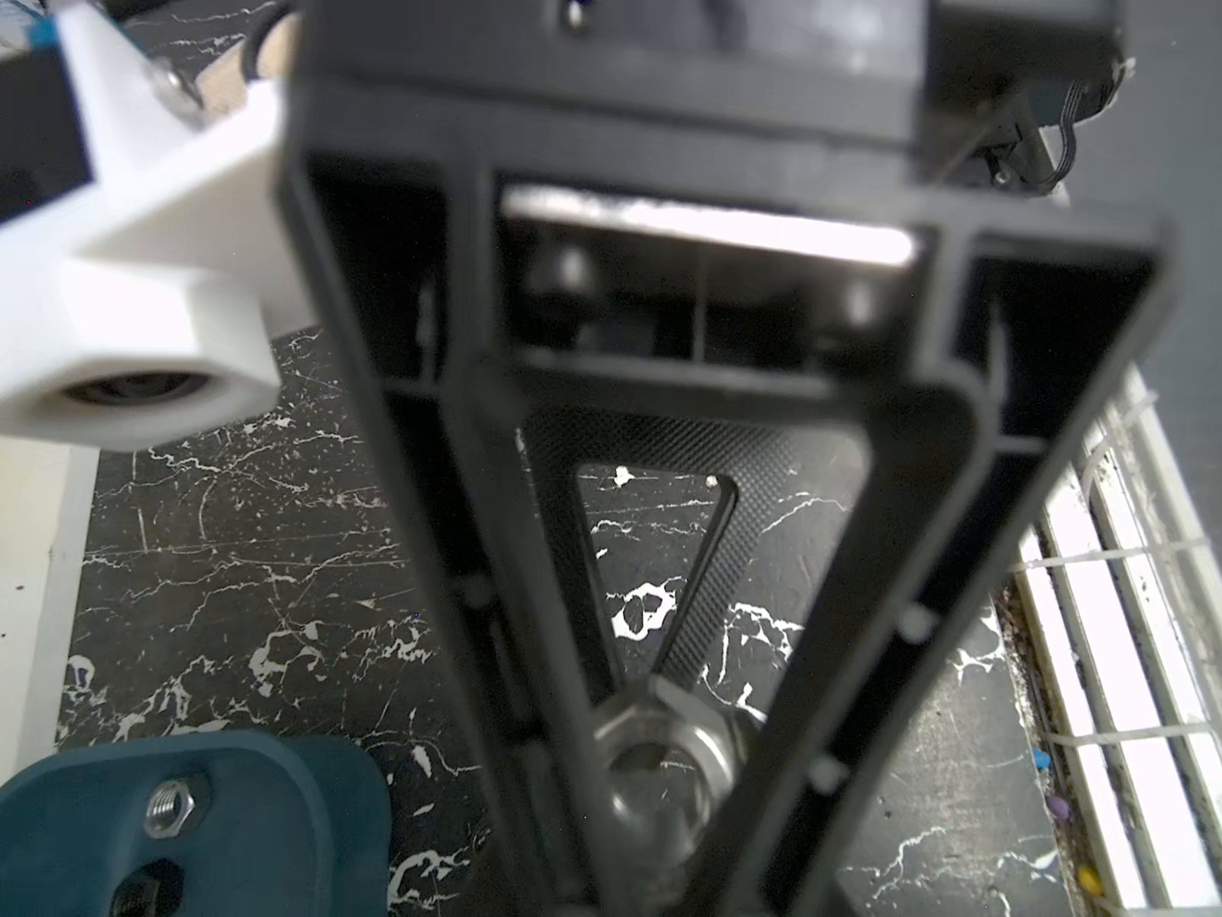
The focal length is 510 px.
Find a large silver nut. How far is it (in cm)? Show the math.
Location: (180, 797)
Edges: (144, 814), (209, 799)
Span in the image = √((209 − 144)² + (814 − 799)²) = 67 px
Real span ≈ 3.2 cm
Distance = focal length × real span ÷ span in the image = 510 × 3.2 ÷ 67 = 24.4 cm
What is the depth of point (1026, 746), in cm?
23.8
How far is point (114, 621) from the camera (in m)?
0.290
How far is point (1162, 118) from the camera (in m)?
0.330
